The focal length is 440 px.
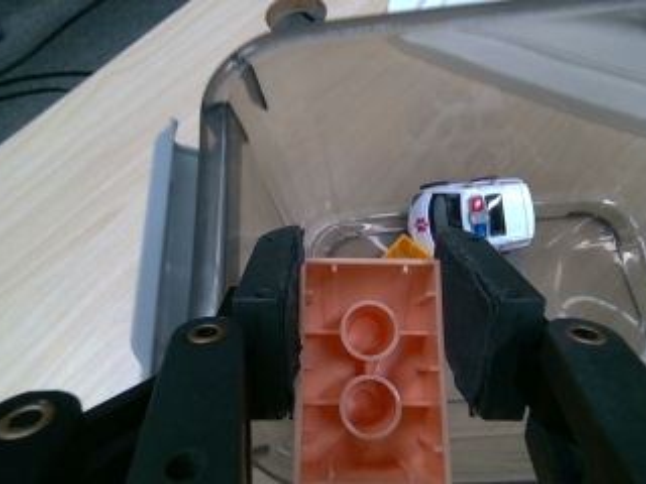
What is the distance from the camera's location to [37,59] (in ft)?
4.16

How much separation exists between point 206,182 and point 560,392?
117 millimetres

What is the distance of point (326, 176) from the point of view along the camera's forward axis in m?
0.24

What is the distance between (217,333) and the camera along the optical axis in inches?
2.86

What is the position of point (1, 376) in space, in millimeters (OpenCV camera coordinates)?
(-185, 77, 254)

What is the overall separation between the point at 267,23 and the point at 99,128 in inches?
6.06

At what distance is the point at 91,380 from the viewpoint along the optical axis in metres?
0.25

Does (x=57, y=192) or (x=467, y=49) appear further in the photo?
(x=57, y=192)

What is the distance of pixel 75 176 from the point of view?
1.007ft

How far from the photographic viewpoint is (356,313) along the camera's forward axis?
89 mm

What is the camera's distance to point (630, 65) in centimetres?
29.1

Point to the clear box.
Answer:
(237, 200)

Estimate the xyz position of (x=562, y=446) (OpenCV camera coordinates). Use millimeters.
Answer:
(37, 32, 66)

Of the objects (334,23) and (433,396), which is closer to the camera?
(433,396)

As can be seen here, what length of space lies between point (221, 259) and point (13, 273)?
222 mm

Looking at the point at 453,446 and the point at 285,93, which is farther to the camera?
the point at 453,446

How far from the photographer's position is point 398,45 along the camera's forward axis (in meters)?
0.17

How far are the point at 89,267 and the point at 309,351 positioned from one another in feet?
0.78
